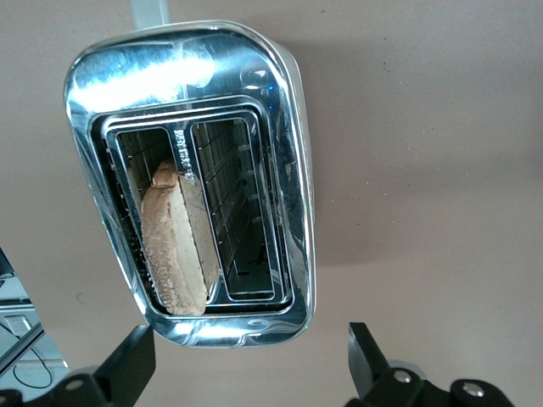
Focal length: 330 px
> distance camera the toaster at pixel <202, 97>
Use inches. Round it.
8 inches.
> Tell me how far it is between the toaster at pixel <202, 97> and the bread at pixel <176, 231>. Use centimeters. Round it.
8 centimeters.
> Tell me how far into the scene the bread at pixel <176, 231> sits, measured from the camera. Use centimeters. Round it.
20 centimeters.
